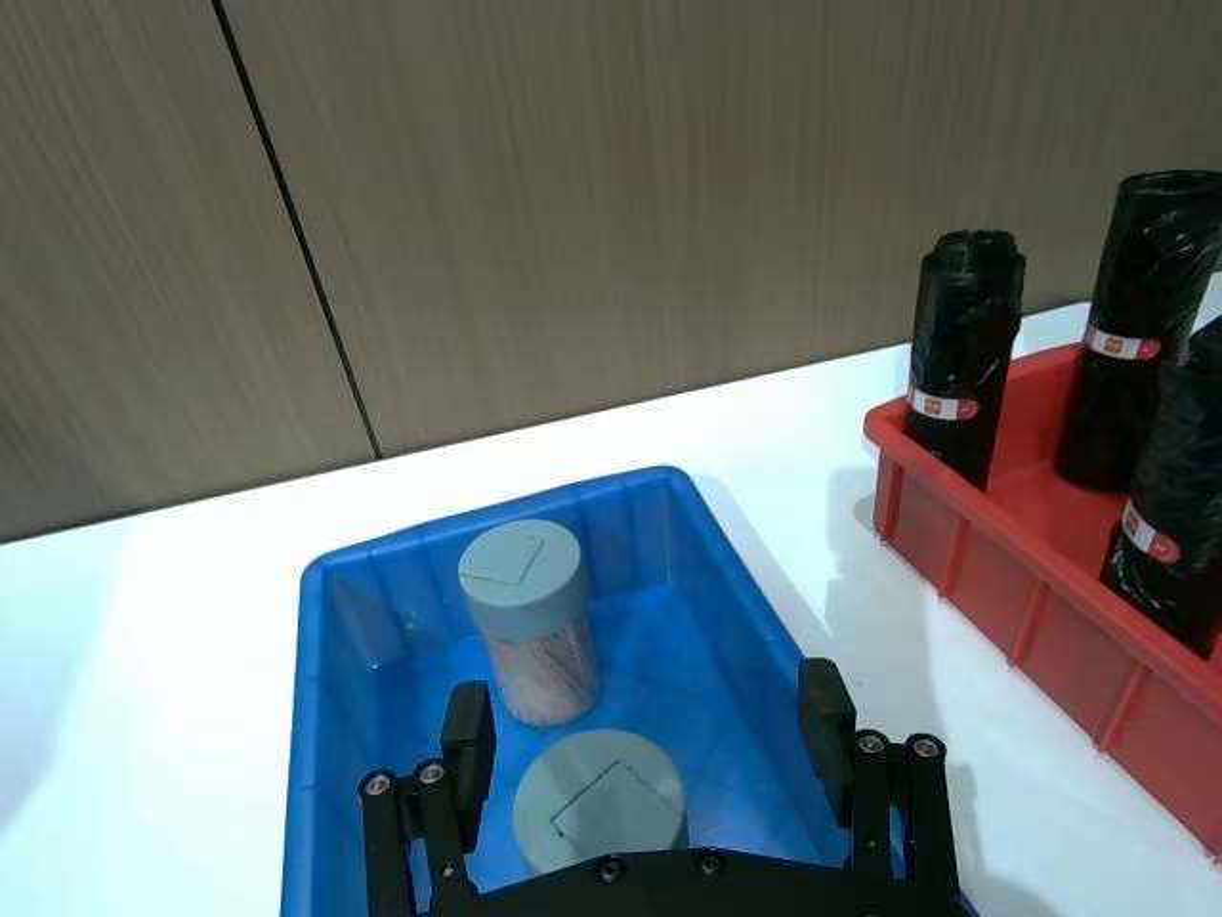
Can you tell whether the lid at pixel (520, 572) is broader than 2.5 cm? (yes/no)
yes
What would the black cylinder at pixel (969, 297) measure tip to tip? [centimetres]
10.6 cm end to end.
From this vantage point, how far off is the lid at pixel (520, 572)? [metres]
Maybe 0.287 m.
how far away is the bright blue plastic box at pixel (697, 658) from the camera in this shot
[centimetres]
Looks like 34.7 cm.
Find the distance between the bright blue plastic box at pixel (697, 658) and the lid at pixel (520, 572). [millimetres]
I get 107 mm.
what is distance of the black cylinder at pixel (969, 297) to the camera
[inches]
12.1 in or so.
